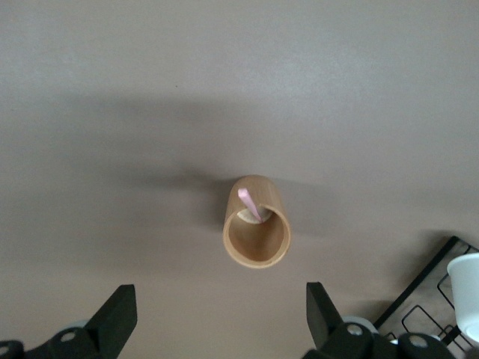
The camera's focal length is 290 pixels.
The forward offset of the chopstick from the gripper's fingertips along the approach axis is 167 mm.
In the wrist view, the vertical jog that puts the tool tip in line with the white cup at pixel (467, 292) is 104 mm down.
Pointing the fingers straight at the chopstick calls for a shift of 19 mm right and 18 mm up.
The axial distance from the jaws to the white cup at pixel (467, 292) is 183 mm.
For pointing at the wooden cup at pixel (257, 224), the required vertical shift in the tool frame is down.
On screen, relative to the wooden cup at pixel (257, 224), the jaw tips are lower.
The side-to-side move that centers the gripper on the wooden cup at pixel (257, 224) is 38 mm right.
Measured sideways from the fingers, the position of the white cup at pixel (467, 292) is 297 mm right.
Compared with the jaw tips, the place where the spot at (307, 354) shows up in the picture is lower.
